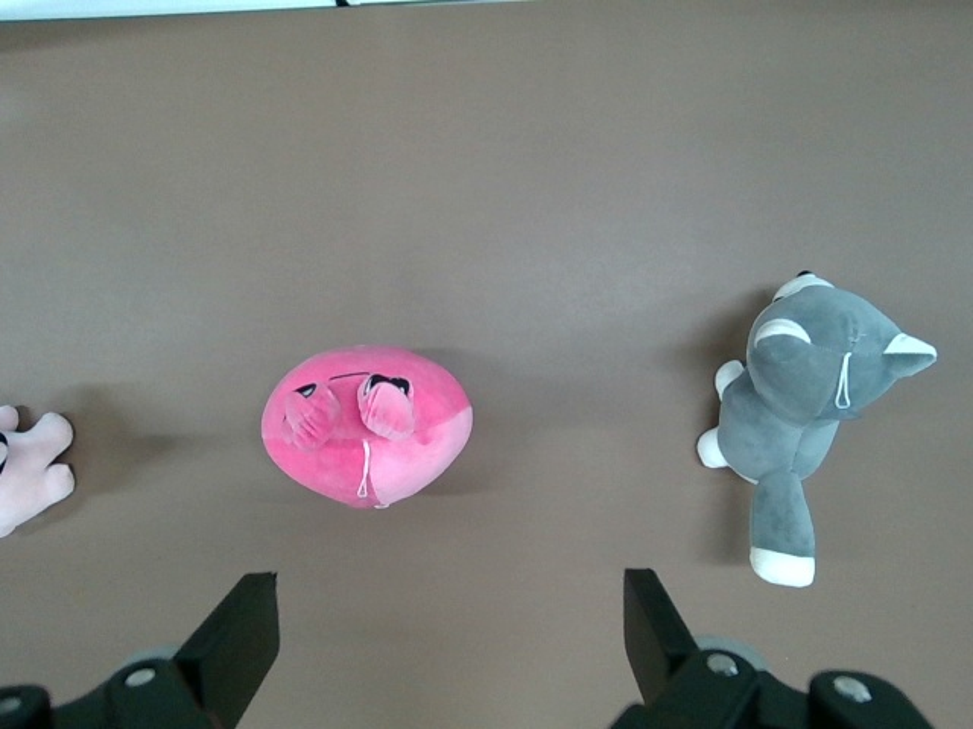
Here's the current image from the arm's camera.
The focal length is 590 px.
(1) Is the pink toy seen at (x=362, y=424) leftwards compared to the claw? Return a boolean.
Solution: True
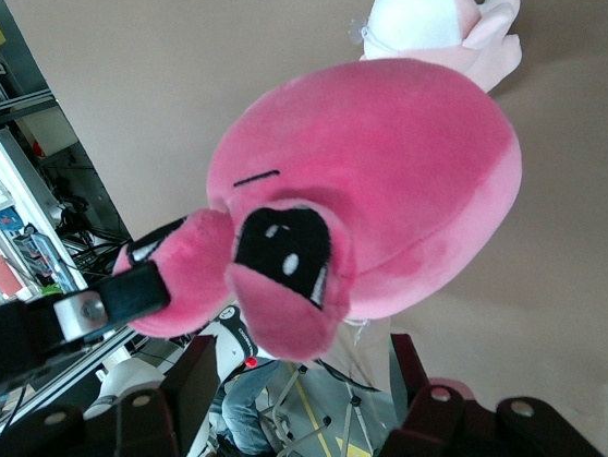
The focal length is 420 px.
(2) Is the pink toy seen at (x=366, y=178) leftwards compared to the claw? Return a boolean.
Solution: False
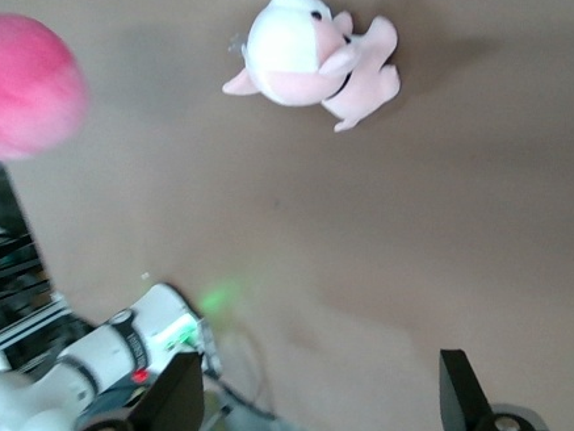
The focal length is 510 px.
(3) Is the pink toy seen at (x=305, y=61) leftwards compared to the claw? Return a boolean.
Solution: True
